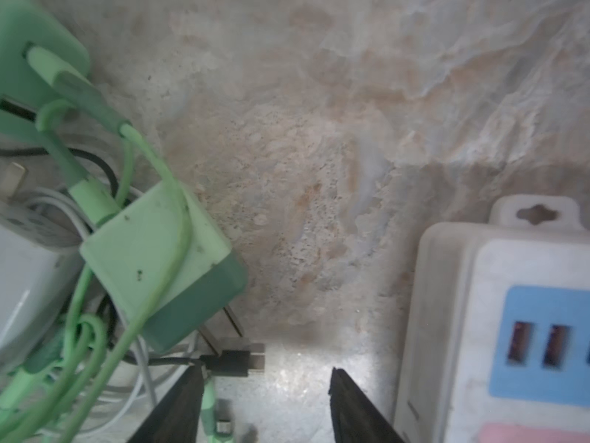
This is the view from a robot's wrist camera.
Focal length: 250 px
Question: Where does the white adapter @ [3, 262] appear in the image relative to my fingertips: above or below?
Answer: In the image, the white adapter @ [3, 262] is above the fingertips.

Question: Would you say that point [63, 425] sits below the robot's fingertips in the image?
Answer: Yes.

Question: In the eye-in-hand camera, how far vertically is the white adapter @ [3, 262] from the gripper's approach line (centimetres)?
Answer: Estimate: 3.9 cm up.

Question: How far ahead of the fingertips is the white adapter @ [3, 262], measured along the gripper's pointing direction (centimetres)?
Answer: 1.6 cm ahead.

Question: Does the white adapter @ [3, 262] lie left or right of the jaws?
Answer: left

